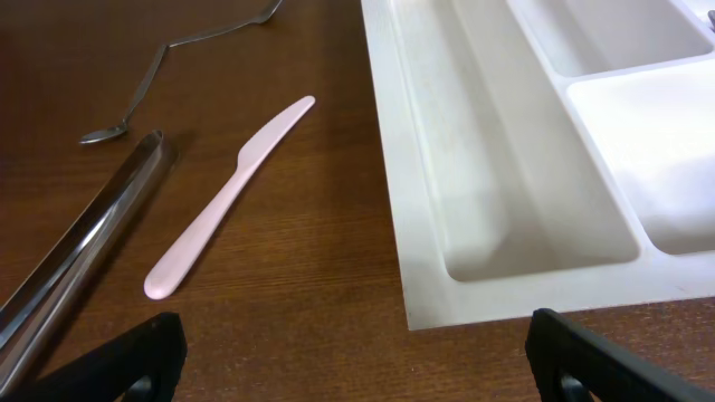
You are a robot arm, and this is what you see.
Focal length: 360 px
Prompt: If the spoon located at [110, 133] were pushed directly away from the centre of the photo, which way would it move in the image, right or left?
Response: left

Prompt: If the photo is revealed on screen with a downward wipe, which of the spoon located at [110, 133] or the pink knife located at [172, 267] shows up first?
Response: the spoon

